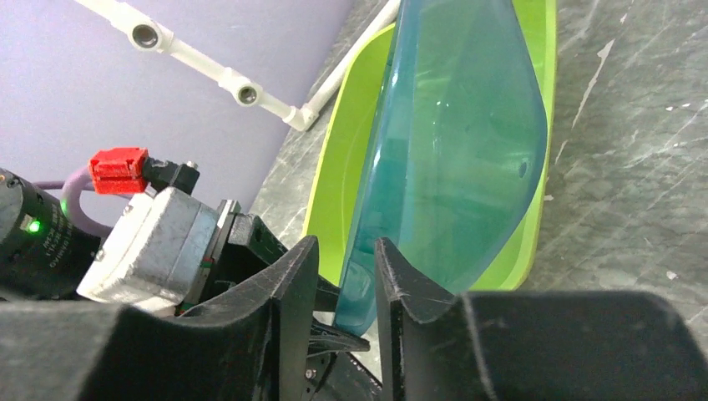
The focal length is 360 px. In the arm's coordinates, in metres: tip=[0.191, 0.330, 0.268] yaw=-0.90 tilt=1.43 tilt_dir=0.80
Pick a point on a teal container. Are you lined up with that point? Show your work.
Teal container: pixel (456, 150)
Going straight down, the gripper lands at: (548, 326)
Gap right in the image ≈ 0.040 m, ignoring height (the point only appears left of the landing spot because of the viewpoint)
Gap up in the image ≈ 0.045 m
Image right, in the arm's axes = (cos(yaw), sin(yaw)) = (cos(-0.90), sin(-0.90)) = (0.622, -0.783)
Image up, in the arm's axes = (-sin(yaw), cos(yaw)) = (0.783, 0.622)
Move = gap right × image right + gap up × image up = 0.040 × (0.622, -0.783) + 0.045 × (0.783, 0.622) = (0.060, -0.003) m
New position = tip + move = (0.191, 0.330) + (0.060, -0.003) = (0.251, 0.327) m
Distance to move = √(0.060² + (-0.003)²) = 0.060 m
Lined up (within 0.02 m)? 0.060 ≥ 0.02, so no
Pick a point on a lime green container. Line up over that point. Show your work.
Lime green container: pixel (335, 187)
Going straight down, the gripper lands at: (548, 326)
Gap right in the image ≈ -0.202 m
Gap up in the image ≈ 0.188 m
Image right, in the arm's axes = (cos(yaw), sin(yaw)) = (cos(-0.90), sin(-0.90)) = (0.622, -0.783)
Image up, in the arm's axes = (-sin(yaw), cos(yaw)) = (0.783, 0.622)
Move = gap right × image right + gap up × image up = -0.202 × (0.622, -0.783) + 0.188 × (0.783, 0.622) = (0.022, 0.275) m
New position = tip + move = (0.191, 0.330) + (0.022, 0.275) = (0.213, 0.605) m
Distance to move = √(0.022² + 0.275²) = 0.276 m
Lined up before moving (within 0.02 m)? 0.276 ≥ 0.02, so no
